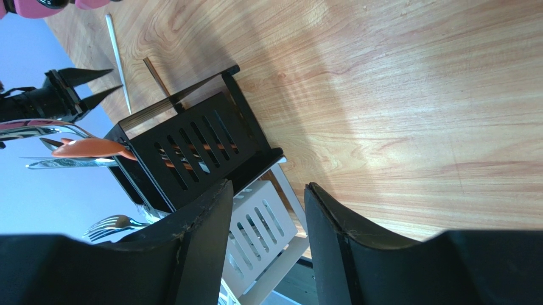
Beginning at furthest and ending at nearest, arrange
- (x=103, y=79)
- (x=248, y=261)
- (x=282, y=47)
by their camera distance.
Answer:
(x=103, y=79), (x=248, y=261), (x=282, y=47)

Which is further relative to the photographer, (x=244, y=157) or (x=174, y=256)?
(x=244, y=157)

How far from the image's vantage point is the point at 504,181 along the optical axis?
0.17 metres

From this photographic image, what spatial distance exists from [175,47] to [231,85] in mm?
109

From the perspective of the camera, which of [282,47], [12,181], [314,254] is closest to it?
[314,254]

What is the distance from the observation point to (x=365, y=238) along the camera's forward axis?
0.07 m

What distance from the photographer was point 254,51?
0.26 metres

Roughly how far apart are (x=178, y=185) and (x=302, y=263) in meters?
0.27

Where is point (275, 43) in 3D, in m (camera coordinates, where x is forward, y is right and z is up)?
(0.235, 0.006, 0.093)

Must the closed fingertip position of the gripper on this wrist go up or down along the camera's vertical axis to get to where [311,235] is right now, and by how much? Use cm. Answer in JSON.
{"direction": "down", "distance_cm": 2.1}

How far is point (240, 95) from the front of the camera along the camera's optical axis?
0.30 meters

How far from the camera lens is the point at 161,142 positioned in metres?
0.24

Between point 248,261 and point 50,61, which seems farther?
point 50,61

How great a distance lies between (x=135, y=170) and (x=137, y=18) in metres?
0.22

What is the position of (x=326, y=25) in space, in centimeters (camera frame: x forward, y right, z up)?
(19.6, 4.2, 9.1)

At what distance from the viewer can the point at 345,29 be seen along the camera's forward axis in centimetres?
18.8

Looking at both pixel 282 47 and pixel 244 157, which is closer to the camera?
pixel 282 47

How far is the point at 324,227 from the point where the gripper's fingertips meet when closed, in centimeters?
6.2

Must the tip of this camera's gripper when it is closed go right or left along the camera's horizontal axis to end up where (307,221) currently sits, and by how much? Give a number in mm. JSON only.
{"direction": "right", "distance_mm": 20}

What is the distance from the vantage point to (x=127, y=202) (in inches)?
33.42

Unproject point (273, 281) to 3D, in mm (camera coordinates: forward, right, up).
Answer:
(292, 6, -139)

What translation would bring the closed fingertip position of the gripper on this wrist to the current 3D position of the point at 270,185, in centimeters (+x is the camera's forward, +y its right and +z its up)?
(16.2, 0.3, -2.1)

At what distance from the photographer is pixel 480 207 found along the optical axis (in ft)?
0.62

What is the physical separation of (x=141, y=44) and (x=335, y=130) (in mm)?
327

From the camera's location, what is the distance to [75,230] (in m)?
0.77

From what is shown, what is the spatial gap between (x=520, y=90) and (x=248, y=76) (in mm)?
211
